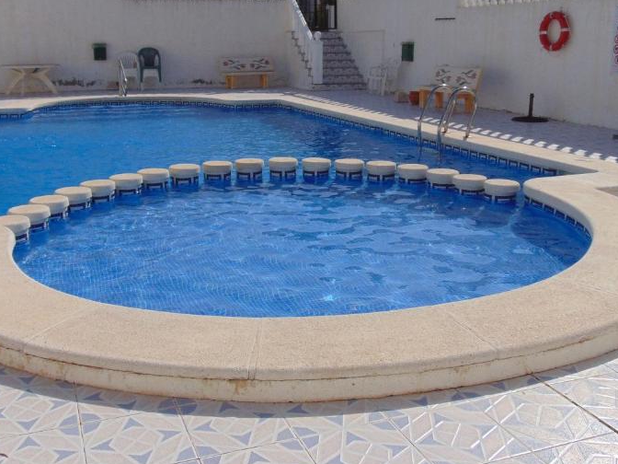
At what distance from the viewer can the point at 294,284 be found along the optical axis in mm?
5768

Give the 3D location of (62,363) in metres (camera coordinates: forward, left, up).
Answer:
(3.43, 1.22, -0.65)

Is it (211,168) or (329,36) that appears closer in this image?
(211,168)

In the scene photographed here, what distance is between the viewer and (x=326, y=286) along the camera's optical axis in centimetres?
572

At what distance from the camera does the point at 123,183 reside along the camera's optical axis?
8217 millimetres

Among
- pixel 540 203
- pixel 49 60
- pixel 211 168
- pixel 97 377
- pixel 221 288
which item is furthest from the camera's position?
pixel 49 60

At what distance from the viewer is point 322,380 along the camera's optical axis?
3296mm

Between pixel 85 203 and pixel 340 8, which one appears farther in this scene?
pixel 340 8

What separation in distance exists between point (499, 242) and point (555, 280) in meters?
2.38

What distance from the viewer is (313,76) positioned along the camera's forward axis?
18.8 metres

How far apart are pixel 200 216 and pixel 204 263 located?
5.01ft

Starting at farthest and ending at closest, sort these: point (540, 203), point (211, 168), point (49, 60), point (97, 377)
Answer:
point (49, 60), point (211, 168), point (540, 203), point (97, 377)

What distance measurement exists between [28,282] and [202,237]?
265 centimetres

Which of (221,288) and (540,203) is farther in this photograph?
(540,203)

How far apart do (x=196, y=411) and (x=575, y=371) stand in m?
1.90

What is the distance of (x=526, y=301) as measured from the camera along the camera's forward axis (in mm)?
4121

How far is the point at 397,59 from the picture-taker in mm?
17353

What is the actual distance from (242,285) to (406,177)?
384 centimetres

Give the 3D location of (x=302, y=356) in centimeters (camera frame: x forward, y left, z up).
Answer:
(339, 4, -60)

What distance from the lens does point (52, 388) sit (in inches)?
133

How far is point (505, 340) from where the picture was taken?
3571 mm

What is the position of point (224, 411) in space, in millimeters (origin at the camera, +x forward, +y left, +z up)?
(3198, 385, -811)

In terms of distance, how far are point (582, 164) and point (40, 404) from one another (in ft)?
23.0
